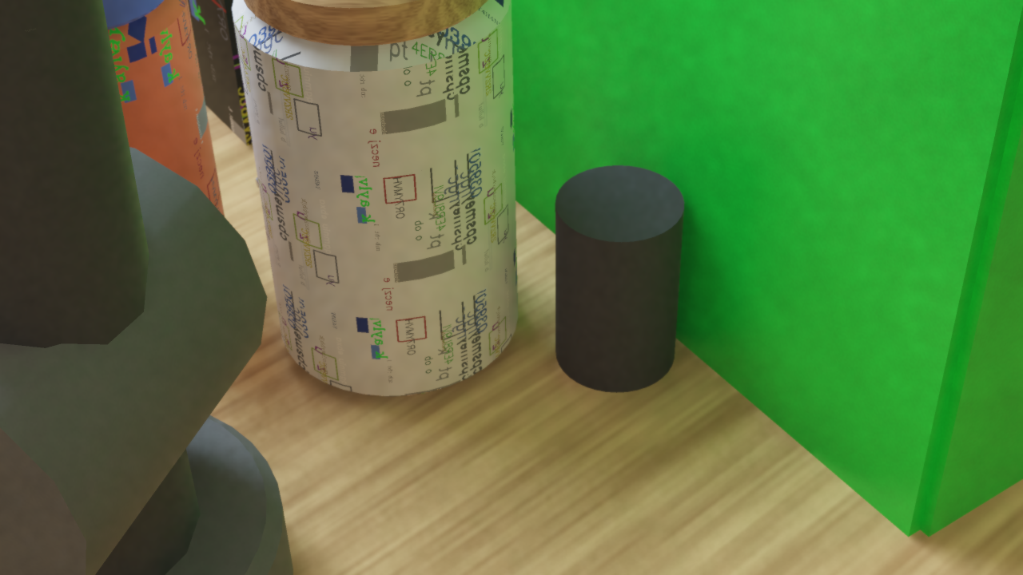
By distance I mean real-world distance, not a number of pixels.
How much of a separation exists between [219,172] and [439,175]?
0.612ft

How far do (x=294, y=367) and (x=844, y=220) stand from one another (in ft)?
0.646

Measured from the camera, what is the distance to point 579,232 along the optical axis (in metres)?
0.479

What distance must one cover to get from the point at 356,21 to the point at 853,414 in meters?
0.186

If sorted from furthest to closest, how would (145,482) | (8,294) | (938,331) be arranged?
(938,331), (145,482), (8,294)

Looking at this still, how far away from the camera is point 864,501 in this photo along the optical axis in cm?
47.6

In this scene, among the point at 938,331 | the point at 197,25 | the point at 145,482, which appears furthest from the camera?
the point at 197,25

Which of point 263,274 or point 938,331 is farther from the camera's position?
point 263,274

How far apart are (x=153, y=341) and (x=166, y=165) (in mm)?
145

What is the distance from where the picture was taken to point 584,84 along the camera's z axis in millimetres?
523

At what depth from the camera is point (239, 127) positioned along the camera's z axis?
2.062 feet

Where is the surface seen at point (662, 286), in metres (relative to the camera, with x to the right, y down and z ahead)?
(0.048, 0.000, 0.493)

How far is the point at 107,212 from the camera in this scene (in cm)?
34.5

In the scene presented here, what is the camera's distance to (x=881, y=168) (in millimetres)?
412

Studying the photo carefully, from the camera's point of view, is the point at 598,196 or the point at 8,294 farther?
the point at 598,196

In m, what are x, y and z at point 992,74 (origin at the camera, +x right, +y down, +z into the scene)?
(0.113, -0.050, 0.366)

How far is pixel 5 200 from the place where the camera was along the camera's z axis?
1.052 feet

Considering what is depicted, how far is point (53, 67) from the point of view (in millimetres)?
313

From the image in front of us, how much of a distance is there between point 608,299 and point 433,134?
8.3cm

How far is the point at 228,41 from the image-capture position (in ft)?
1.971

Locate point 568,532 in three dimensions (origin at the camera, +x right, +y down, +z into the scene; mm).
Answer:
(17, 74, 469)

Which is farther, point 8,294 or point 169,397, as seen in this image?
point 169,397

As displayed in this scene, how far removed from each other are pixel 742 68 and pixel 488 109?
7.5 centimetres
